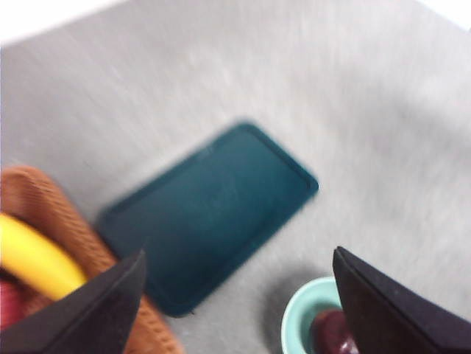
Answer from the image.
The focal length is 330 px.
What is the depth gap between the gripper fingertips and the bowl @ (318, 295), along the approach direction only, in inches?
8.0
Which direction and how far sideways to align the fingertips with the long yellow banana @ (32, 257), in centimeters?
left by 20.2
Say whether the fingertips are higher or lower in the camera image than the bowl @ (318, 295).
higher
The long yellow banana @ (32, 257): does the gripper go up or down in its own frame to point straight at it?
down
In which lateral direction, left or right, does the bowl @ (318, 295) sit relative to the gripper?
right
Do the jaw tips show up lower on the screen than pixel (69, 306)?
no
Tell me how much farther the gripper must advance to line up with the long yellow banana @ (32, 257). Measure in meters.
0.170
